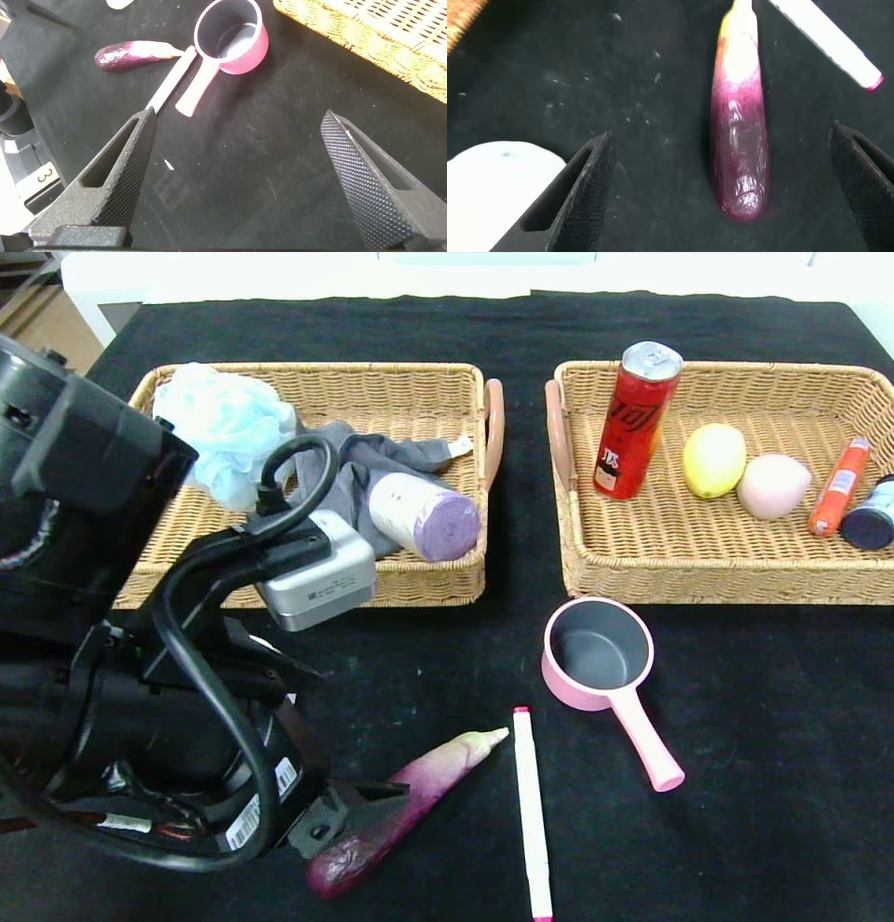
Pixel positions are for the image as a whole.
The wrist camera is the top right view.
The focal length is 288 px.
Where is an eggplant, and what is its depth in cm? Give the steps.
Pixel: (741, 140)
Edge pixels: (711, 105), (763, 103)
Span in the image = sqrt((763 - 711)^2 + (105 - 103)^2) = 52 px
True span ≈ 3.6 cm
Distance from the camera = focal length * true span / span in the image = 288 * 3.6 / 52 = 19.9 cm
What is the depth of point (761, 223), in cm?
24.7
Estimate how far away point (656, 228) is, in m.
0.235
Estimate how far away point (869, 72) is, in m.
0.231
